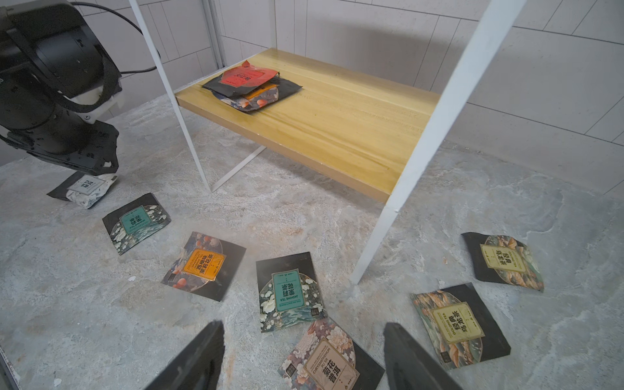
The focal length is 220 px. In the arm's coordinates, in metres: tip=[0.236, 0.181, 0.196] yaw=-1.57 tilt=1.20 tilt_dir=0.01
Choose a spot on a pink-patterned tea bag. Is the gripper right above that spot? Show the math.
Pink-patterned tea bag: at (324, 361)
Where the gripper would land: (304, 384)
Error right in the picture: about 0.022 m
Error up in the picture: about 0.019 m
Picture right, in the arm's axes = (cos(yaw), sin(yaw)) = (cos(-1.57), sin(-1.57)) = (0.001, -1.000)
Picture up, in the arm's axes = (-sin(yaw), cos(yaw)) = (1.000, 0.001)
Move = error right * picture right + error up * picture up = 0.022 * (0.001, -1.000) + 0.019 * (1.000, 0.001) = (0.019, -0.022) m
Goal = tip + move = (0.236, 0.181) + (0.019, -0.022) = (0.255, 0.159) m
Length of the move = sqrt(0.019^2 + (-0.022)^2) = 0.029 m
Lined up (within 0.02 m)? 0.029 >= 0.02, so no
